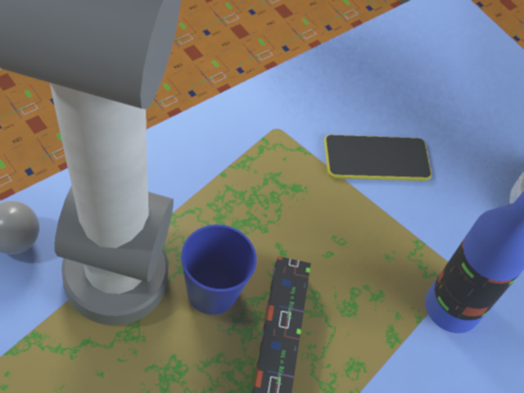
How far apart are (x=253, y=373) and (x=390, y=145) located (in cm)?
41.0

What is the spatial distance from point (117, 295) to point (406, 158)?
471 mm

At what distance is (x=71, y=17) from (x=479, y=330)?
74.2 centimetres

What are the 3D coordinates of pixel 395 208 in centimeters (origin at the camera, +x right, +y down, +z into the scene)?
(18.8, 1.7, 121.2)

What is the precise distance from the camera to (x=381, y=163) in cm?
124.1

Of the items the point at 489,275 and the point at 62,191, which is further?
the point at 62,191

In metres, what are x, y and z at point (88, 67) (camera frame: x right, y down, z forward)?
(-0.121, -0.090, 0.602)

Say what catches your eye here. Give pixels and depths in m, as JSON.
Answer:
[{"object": "cup", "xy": [216, 267], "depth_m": 1.108}, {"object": "ball", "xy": [17, 228], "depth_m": 1.044}]

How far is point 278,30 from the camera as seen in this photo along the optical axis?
2.642 m

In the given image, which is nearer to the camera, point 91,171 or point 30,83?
point 91,171

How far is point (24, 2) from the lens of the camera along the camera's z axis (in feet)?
1.929

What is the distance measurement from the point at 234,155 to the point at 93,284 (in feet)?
0.966

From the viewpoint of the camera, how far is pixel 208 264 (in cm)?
110.2

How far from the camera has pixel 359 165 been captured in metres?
1.233

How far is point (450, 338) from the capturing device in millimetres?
1115

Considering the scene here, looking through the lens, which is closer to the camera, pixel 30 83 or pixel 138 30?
pixel 138 30

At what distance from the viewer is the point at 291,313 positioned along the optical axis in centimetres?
105.9

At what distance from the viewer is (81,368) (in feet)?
3.359
